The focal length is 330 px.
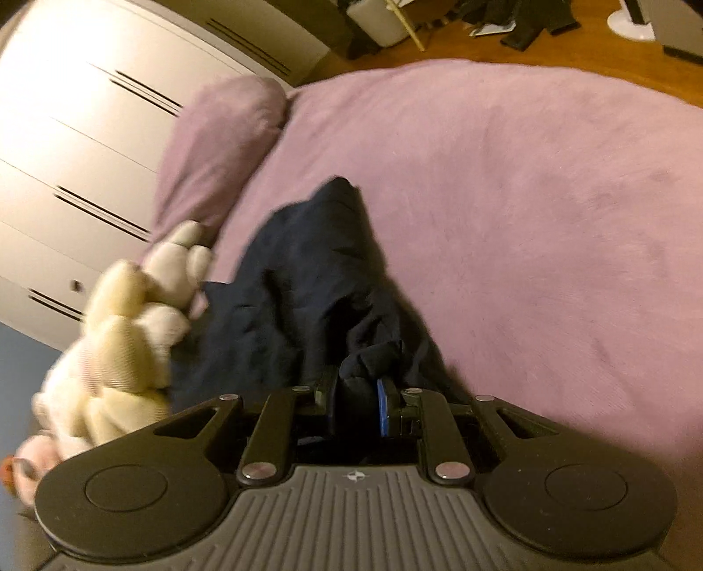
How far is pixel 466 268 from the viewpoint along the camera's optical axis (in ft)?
0.626

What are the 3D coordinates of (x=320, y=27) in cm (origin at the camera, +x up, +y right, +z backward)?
(269.2, -36.2, -241.9)

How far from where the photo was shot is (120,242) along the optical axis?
172.4cm

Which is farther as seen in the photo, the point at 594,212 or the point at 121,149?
the point at 121,149

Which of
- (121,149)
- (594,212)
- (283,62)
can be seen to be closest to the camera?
(594,212)

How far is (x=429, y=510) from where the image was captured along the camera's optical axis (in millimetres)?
46

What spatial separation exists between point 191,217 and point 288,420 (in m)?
0.710

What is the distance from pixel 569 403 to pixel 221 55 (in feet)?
7.158

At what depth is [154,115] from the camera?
4.745 feet

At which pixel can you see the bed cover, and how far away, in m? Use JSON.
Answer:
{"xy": [527, 211], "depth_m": 0.169}

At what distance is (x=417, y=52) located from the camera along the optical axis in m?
1.417

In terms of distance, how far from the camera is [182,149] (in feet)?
2.039

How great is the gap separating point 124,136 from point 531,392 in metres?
2.205

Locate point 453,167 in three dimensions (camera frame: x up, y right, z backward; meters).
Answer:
(0.100, 0.074, -0.229)

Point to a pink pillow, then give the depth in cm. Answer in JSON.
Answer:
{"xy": [215, 145], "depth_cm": 60.1}

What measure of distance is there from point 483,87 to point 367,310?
0.763ft

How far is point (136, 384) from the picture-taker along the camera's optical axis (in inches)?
19.94

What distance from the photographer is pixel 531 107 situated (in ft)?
0.619

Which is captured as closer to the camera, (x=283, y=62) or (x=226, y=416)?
(x=226, y=416)
